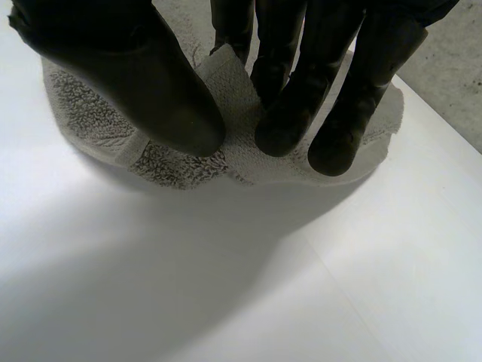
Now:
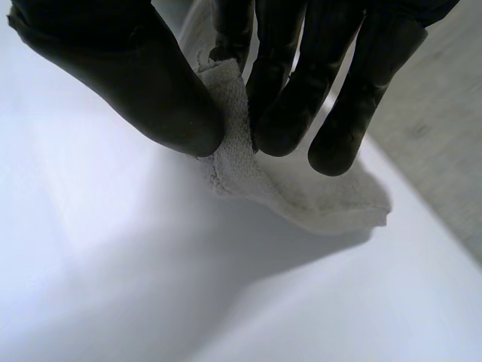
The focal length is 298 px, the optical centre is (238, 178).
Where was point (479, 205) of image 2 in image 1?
out of view
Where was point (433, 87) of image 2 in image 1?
out of view
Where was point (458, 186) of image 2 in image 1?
out of view
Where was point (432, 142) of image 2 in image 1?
out of view
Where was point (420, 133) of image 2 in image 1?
out of view
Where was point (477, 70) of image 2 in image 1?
out of view
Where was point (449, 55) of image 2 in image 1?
out of view
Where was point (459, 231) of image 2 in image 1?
out of view
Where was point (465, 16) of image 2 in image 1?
out of view
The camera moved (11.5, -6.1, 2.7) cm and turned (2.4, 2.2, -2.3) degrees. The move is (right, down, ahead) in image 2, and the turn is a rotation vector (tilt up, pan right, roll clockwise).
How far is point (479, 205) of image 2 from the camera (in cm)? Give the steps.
Same point in image 1: out of view, so can't triangulate
Depth ≈ 46.0 cm
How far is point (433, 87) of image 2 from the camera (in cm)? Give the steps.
Same point in image 1: out of view, so can't triangulate
Depth ≈ 48.3 cm
